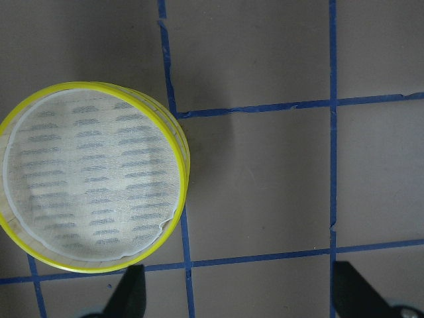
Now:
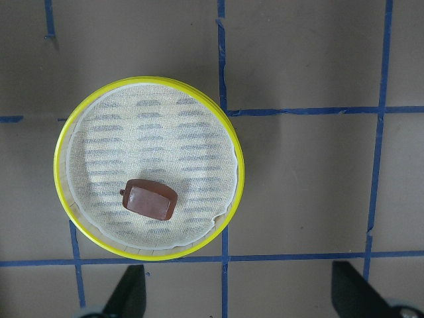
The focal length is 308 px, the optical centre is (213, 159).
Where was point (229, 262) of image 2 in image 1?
[192, 268]
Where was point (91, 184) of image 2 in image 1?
[33, 197]
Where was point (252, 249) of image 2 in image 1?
[215, 253]
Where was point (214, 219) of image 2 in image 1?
[162, 225]
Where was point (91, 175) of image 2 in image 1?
[32, 188]
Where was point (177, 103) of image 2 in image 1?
[115, 107]
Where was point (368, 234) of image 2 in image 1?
[331, 229]
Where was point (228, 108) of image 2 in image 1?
[177, 110]
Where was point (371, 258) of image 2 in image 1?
[337, 254]
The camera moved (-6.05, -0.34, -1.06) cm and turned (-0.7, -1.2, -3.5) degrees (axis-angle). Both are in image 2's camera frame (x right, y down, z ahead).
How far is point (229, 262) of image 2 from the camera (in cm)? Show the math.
Same point in image 1: (192, 268)
Lens distortion: small
Corrected for the turn = (192, 268) rotated by (0.7, 1.2, 3.5) degrees = (192, 262)
Parallax in x = 192 − 229 = -37 px
Pixels from centre = 192 − 213 = -21 px
Depth = (focal length × move right − pixels from centre × move ahead) ÷ parallax = (308 × (-6.05) − (-21) × (-1.06)) ÷ (-37) = (-1863.4 − 22.26) ÷ (-37) = -1885.66 ÷ (-37) = 51.0 cm
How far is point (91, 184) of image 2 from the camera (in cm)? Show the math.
Same point in image 1: (33, 197)
Lens distortion: small
Corrected for the turn = (33, 197) rotated by (0.7, 1.2, 3.5) degrees = (40, 182)
Parallax in x = 40 − 91 = -51 px
Pixels from centre = 40 − 213 = -173 px
Depth = (focal length × move right − pixels from centre × move ahead) ÷ parallax = (308 × (-6.05) − (-173) × (-1.06)) ÷ (-51) = (-1863.4 − 183.38) ÷ (-51) = -2046.78 ÷ (-51) = 40.1 cm
